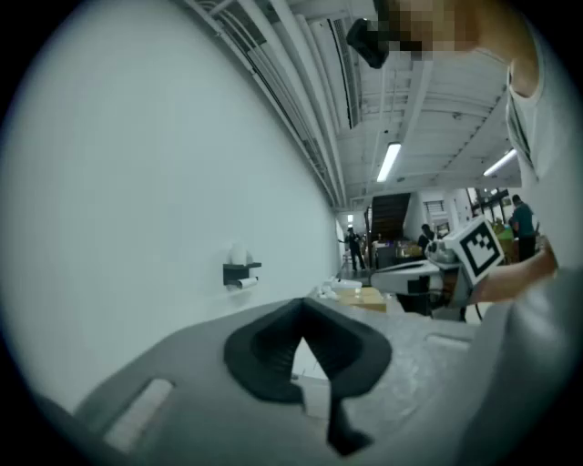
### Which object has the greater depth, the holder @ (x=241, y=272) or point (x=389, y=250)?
point (x=389, y=250)

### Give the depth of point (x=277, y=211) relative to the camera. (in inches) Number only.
42.3

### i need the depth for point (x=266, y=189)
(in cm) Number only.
94.5

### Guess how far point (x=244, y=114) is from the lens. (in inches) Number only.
27.9

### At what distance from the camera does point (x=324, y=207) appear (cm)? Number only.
284.0

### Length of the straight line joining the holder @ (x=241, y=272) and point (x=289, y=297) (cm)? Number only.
65.3

